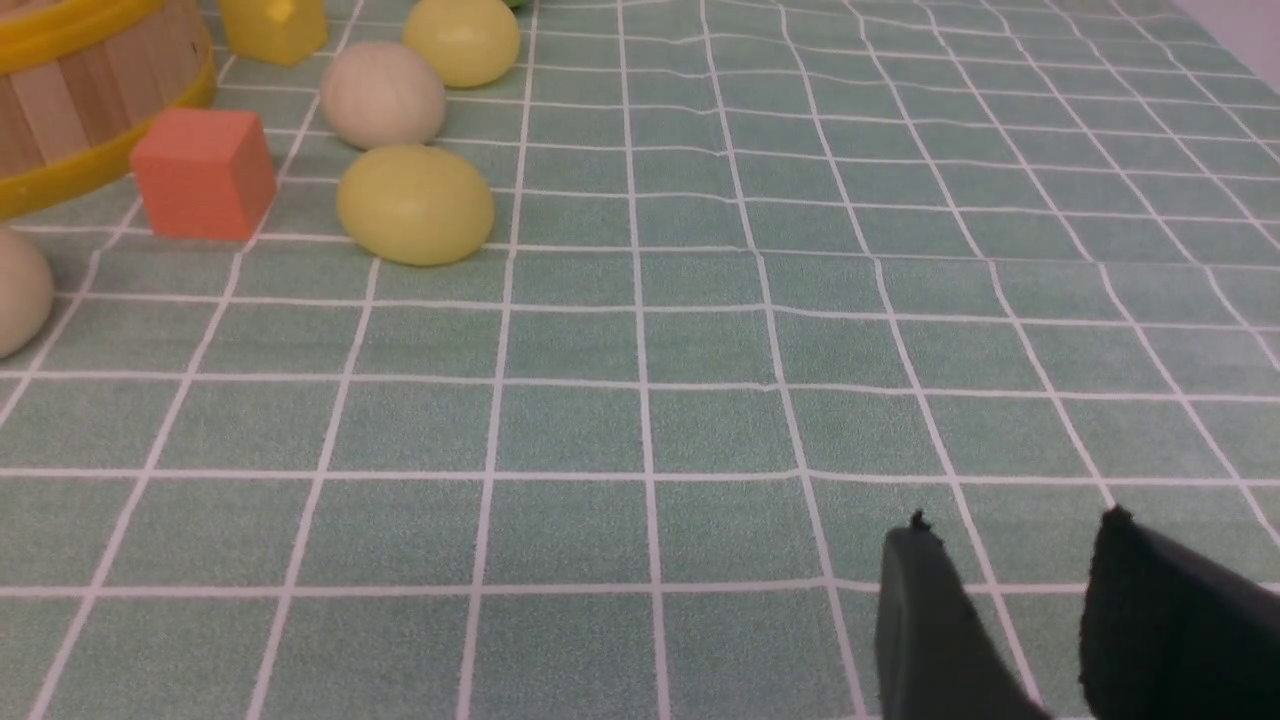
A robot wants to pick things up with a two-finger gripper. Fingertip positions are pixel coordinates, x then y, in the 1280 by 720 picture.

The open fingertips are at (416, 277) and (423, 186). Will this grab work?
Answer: Yes

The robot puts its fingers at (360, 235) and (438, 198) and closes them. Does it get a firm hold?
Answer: No

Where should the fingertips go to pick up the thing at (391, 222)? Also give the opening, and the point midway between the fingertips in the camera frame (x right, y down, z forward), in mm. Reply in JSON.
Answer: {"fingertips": [[315, 261], [516, 200]], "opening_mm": 81, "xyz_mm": [-90, -56, 345]}

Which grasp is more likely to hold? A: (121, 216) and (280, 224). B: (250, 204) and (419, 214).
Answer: A

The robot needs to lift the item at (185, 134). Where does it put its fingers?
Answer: [[126, 198], [296, 210]]

